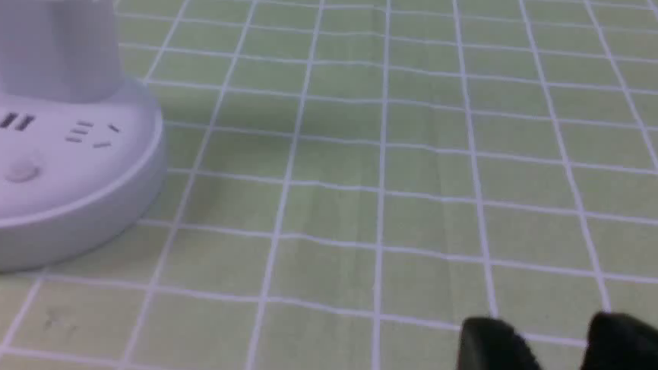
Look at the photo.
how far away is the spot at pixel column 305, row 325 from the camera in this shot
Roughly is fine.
0.28 meters
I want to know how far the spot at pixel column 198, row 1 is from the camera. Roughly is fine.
0.50 meters
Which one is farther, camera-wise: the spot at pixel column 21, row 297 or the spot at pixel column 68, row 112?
the spot at pixel column 68, row 112
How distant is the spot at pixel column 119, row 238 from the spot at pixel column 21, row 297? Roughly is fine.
0.05 meters
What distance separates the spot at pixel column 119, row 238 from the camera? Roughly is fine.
0.31 meters
